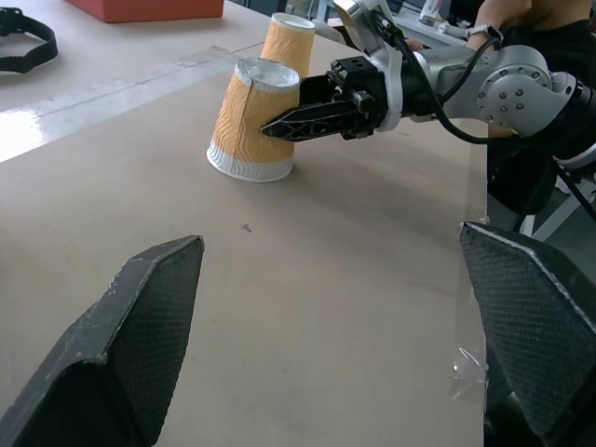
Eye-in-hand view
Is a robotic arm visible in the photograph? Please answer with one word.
Yes
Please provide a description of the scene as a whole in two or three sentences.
Two upside-down paper cups with a tan, wood-like pattern stand on a light brown table, and a silver and black robotic arm reaches in from the right with its gripper beside the nearer cup. A red object and a black strap lie towards the back of the table, and part of a person is visible at the upper right. The two dark, textured fingers of the gripper bearing the camera appear in the lower corners.
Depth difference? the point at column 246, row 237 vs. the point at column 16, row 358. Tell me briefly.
9.5 centimeters.
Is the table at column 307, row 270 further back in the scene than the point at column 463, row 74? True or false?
False
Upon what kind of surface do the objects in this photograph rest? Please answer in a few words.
A light brown tabletop.
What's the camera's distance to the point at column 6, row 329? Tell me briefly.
About 16.9 centimeters from the camera.
